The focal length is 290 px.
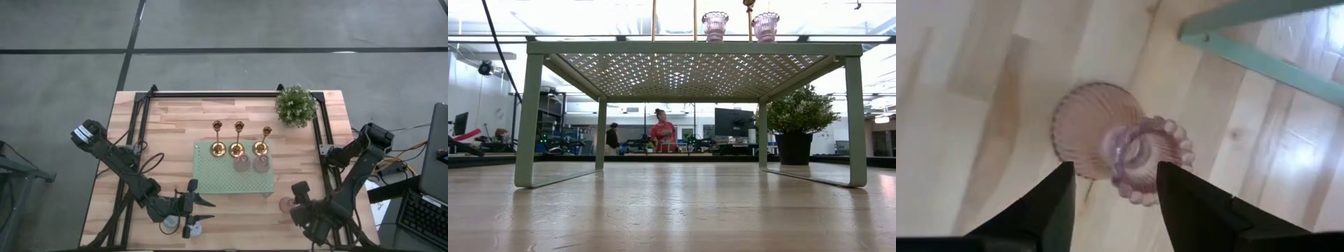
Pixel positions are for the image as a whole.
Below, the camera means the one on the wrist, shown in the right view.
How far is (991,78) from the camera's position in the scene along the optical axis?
6.94 inches

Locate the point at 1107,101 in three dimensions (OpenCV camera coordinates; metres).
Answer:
(-0.009, -0.017, 0.203)

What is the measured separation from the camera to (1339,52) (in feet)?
0.87

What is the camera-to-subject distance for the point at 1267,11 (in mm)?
153

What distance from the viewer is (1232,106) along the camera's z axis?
23.9 cm

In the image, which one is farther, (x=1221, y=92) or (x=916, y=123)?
(x=1221, y=92)

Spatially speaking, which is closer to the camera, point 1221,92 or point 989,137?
point 989,137

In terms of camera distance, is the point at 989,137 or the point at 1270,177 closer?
the point at 989,137

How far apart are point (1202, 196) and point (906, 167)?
17.7 centimetres

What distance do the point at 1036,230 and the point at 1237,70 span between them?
0.22 metres

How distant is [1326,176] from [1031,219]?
307 mm

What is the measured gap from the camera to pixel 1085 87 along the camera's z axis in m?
0.20

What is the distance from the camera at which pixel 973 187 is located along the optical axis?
0.18 m

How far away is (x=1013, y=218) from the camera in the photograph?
2.47 inches

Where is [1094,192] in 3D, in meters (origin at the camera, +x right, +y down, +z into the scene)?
(-0.019, 0.048, 0.210)

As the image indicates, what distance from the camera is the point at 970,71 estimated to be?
0.564 ft

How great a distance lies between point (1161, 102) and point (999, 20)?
0.407 ft
